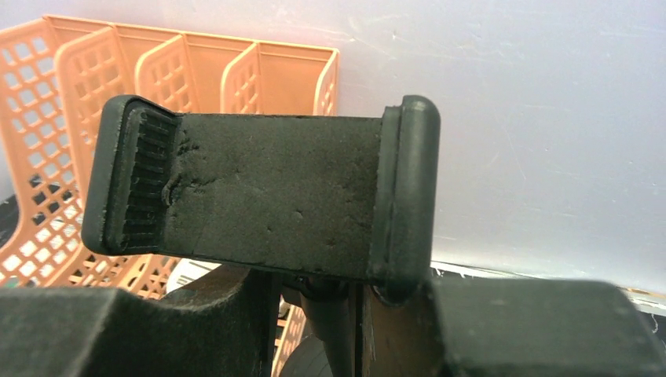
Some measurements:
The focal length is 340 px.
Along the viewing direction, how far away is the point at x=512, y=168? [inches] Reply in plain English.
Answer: Close to 15.3 in.
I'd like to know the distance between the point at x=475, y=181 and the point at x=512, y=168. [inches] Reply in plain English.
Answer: Around 1.7 in, point to point.
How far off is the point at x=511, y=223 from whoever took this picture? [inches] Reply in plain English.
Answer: That's 17.2 in.
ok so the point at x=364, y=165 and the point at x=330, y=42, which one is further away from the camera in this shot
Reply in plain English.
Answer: Probably the point at x=330, y=42.
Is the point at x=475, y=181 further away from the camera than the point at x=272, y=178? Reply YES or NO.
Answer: YES
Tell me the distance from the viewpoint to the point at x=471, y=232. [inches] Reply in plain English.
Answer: About 17.9 in from the camera.
